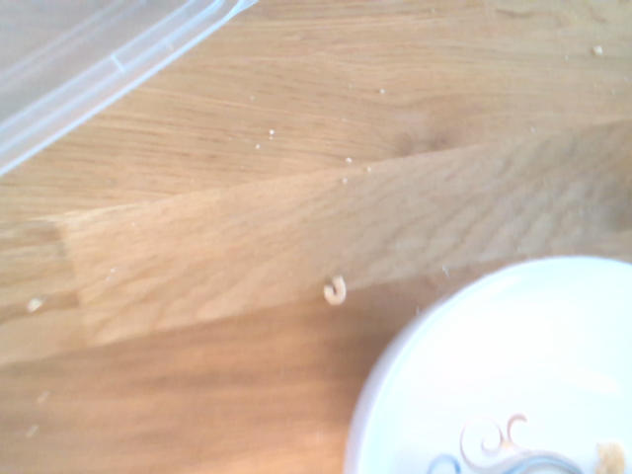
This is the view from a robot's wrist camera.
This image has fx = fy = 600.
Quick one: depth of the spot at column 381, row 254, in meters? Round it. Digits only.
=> 0.24
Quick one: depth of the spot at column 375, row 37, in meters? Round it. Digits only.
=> 0.26
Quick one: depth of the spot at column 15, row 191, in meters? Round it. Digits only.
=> 0.22
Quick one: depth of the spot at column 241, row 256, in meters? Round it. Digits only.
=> 0.23
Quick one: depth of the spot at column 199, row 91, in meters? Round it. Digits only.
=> 0.24
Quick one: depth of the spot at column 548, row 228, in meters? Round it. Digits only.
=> 0.25
